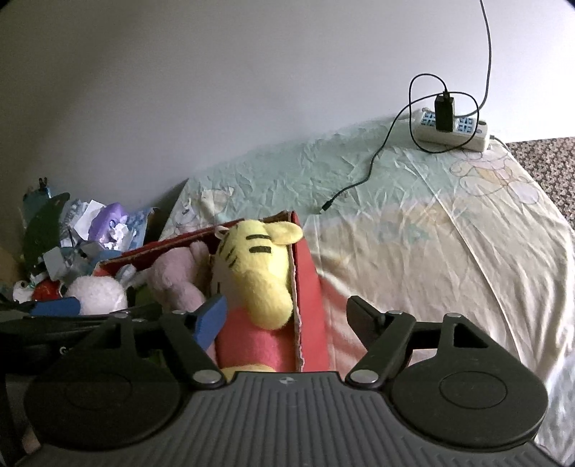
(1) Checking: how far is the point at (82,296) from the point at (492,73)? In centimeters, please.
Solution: 89.8 centimeters
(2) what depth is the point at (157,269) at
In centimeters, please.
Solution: 22.0 centimeters
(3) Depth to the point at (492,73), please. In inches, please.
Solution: 17.5 inches
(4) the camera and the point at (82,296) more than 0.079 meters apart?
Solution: yes
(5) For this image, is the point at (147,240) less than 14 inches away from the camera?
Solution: no
